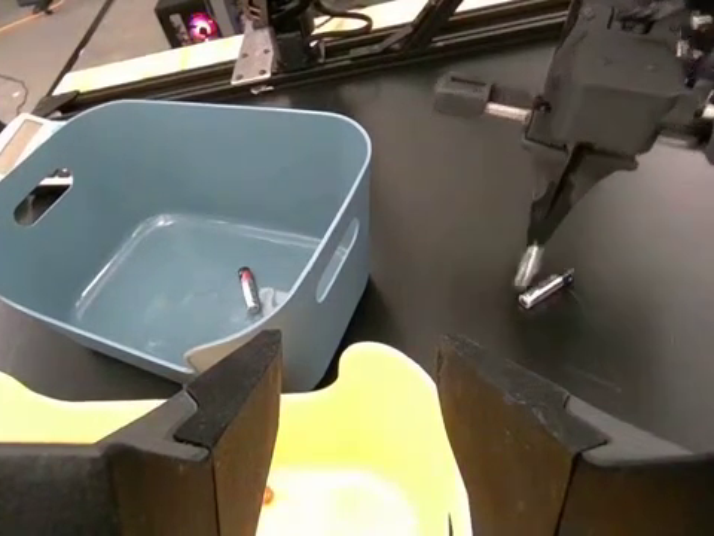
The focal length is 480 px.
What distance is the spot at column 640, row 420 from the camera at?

Approximately 28.8 cm

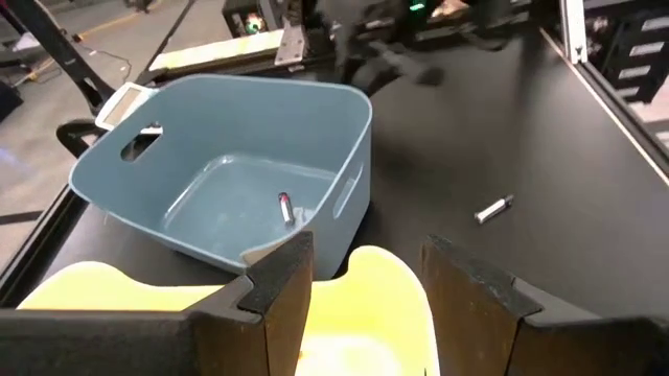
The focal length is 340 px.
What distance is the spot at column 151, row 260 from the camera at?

Approximately 39.3 cm

